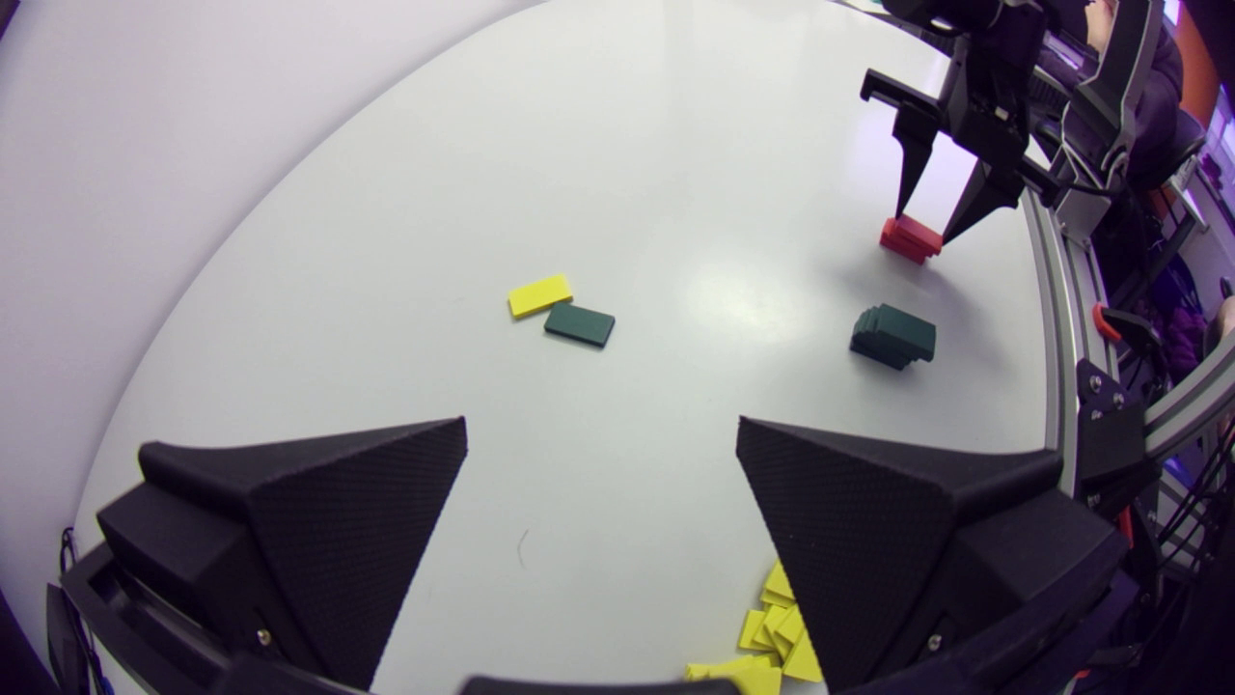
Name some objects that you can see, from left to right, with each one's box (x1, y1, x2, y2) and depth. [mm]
yellow block: [508, 274, 572, 319], 297 mm
dark green block: [544, 302, 616, 348], 284 mm
yellow block: [775, 604, 805, 644], 155 mm
dark green block: [853, 333, 916, 363], 235 mm
dark green block: [871, 304, 936, 361], 214 mm

